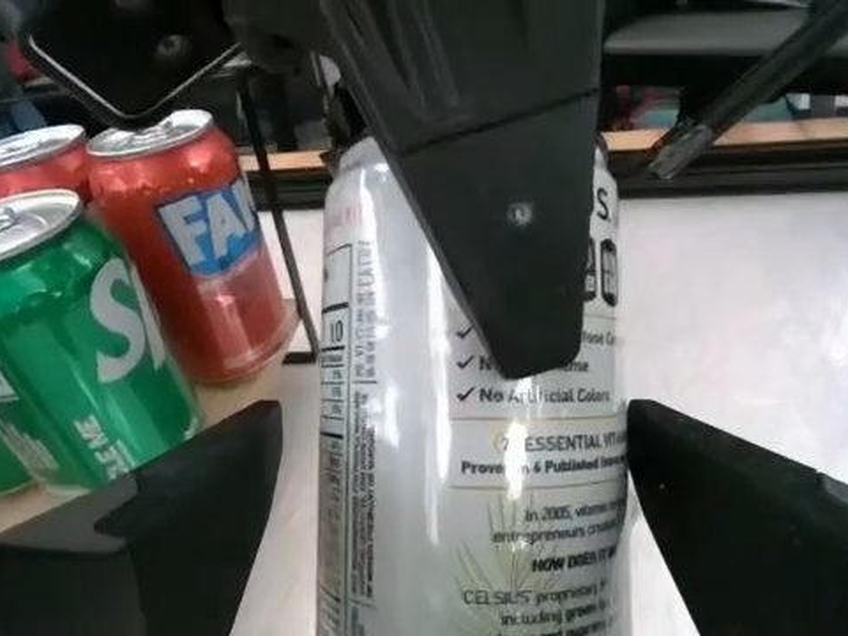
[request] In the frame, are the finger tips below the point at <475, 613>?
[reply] no
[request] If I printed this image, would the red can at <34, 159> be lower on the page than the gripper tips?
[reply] no
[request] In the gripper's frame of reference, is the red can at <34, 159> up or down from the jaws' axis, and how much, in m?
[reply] up: 0.038 meters
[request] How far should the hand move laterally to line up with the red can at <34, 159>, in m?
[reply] left: 0.167 meters
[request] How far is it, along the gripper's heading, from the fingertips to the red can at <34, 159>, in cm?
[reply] 15.8 centimeters
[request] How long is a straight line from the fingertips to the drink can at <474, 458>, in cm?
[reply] 2.4 centimeters
